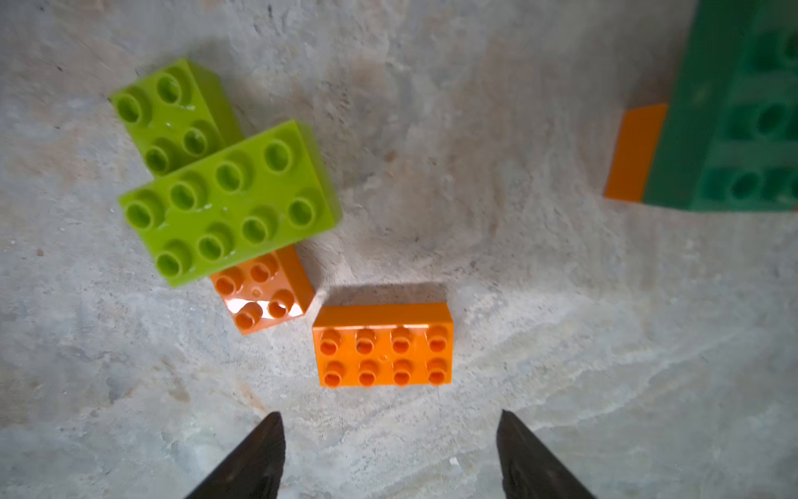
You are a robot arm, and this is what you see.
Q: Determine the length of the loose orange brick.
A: 62 millimetres
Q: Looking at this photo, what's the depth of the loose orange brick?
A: 129 millimetres
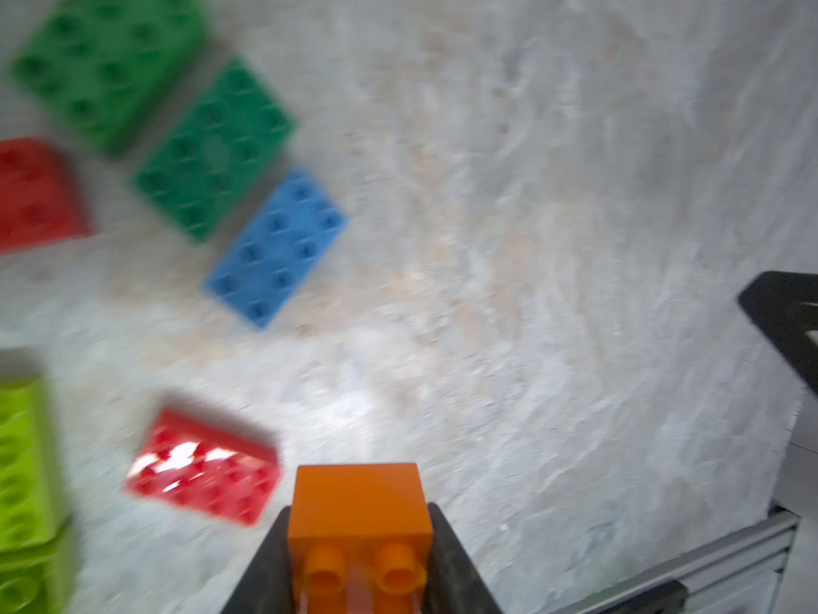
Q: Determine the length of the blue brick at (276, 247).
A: 62 millimetres
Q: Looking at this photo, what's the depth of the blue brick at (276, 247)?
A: 148 millimetres
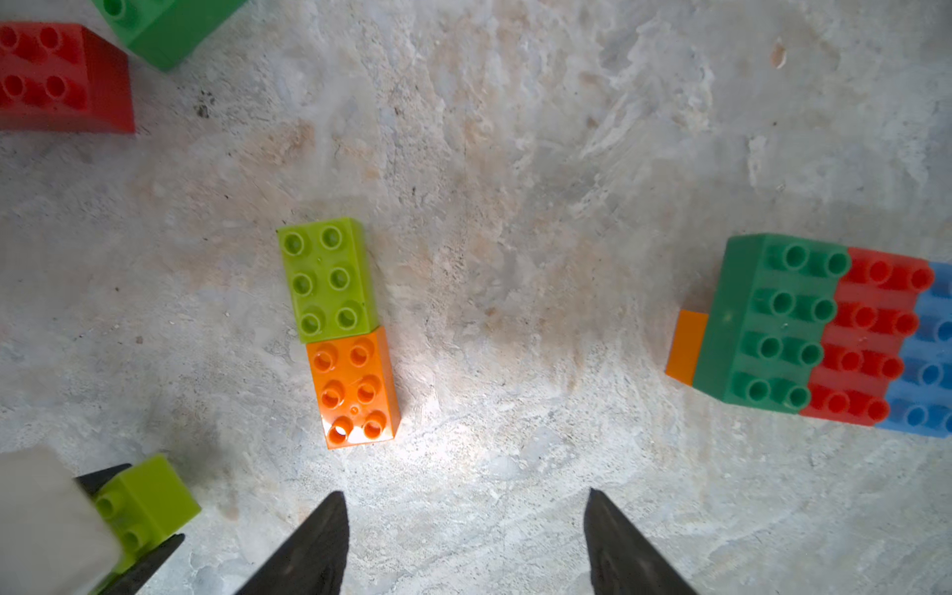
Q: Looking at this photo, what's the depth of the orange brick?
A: 149 millimetres
